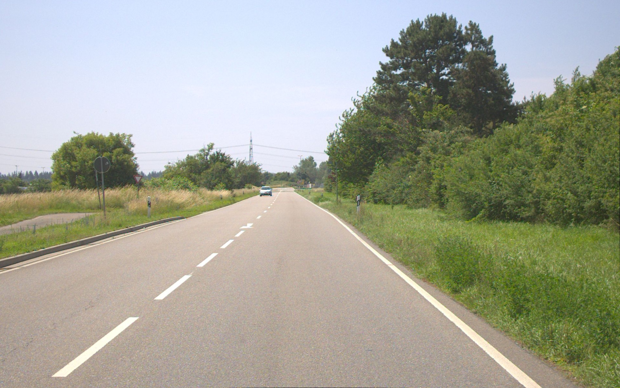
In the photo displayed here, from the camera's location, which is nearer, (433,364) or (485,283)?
(433,364)

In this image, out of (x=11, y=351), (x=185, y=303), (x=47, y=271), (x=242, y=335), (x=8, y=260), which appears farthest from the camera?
(x=8, y=260)

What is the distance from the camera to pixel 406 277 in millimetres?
17786

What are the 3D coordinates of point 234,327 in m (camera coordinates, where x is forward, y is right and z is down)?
(11.77, -0.78, 1.44)

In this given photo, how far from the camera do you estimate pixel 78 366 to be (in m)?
9.26

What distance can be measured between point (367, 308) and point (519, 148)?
24.4m

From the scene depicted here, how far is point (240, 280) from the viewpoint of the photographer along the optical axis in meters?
17.6

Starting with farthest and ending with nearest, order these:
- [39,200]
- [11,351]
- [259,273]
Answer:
[39,200]
[259,273]
[11,351]

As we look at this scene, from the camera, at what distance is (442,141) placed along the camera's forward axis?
63849 millimetres

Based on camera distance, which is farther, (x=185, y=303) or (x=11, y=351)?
(x=185, y=303)

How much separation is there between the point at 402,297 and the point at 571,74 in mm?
21610

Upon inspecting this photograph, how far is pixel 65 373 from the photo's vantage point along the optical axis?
355 inches

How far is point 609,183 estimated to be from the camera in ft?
81.4

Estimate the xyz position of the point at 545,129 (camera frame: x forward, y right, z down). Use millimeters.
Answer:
(33240, 7127, -1801)

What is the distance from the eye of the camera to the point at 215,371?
30.0ft

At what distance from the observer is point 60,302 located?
14807mm

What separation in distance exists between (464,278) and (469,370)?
671 cm

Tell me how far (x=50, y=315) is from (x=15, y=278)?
6331 mm

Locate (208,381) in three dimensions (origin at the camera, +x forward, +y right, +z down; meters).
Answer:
(8.49, -0.76, 1.45)

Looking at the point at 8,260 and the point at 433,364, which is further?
the point at 8,260

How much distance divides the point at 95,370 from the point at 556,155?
2344cm

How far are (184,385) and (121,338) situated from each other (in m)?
2.72

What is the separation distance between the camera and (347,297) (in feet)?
48.4
